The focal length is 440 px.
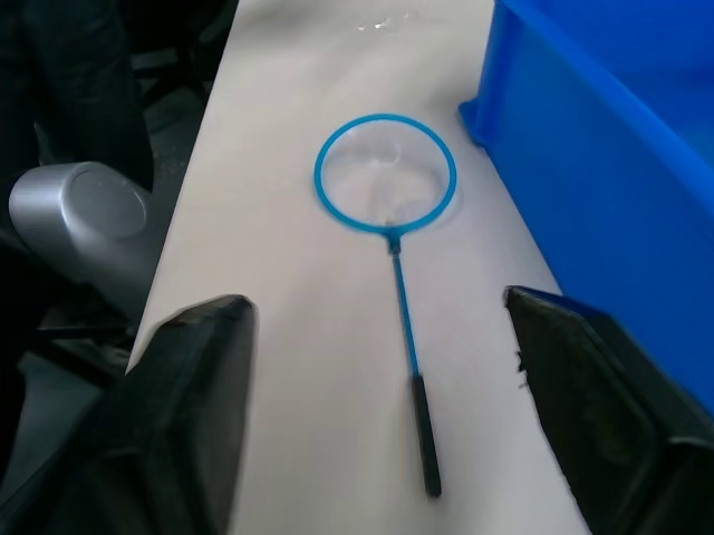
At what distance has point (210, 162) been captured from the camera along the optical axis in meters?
0.25

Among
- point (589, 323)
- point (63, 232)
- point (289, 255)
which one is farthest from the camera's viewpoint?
point (63, 232)

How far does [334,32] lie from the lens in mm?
364

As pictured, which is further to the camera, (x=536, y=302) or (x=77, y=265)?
(x=77, y=265)

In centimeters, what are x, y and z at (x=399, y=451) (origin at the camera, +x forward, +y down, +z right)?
(14.5, 6.2, 1.4)

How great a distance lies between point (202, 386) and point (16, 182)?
38.1 cm

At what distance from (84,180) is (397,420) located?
31.6 centimetres

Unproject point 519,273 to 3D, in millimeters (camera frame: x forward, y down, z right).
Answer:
(198, 4, 73)

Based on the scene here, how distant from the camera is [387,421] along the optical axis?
0.15 m

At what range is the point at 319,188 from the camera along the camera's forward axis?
226 mm

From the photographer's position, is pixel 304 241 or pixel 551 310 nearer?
pixel 551 310

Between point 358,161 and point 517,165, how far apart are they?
3.39 inches

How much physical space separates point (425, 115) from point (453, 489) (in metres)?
0.21

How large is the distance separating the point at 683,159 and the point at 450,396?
103 mm

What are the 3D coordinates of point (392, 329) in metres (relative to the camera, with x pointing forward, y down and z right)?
(0.177, 0.026, 0.014)

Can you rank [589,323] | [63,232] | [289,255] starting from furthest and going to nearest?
[63,232]
[289,255]
[589,323]

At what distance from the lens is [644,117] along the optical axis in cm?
13.4

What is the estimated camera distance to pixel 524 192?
21.6 centimetres

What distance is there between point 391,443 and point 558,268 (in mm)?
110

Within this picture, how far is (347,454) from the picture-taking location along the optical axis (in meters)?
0.14

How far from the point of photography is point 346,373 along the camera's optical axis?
162mm

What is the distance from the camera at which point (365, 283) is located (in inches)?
7.60

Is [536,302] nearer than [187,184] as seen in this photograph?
Yes
